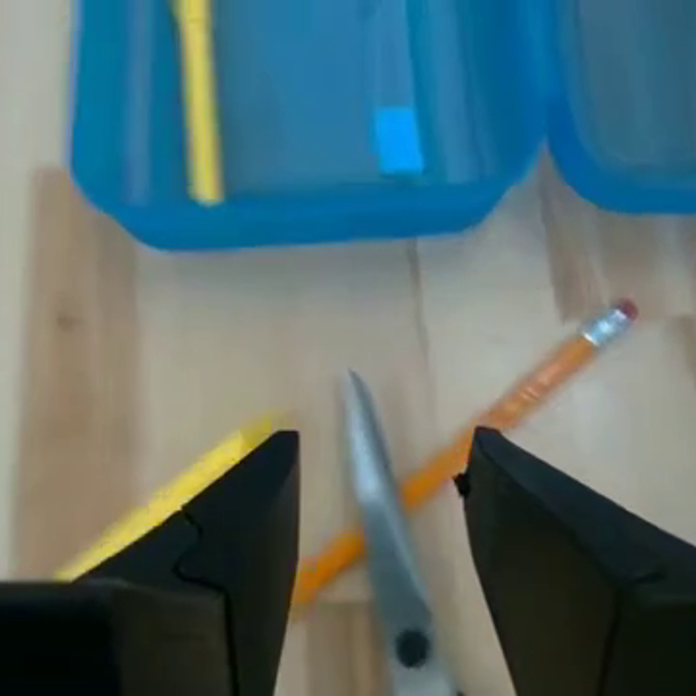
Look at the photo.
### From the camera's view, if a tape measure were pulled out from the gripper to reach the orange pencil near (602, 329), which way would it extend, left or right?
right

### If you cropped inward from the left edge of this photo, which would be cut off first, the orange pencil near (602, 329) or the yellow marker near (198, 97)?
the yellow marker

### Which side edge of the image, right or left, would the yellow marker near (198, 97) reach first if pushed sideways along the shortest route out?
left

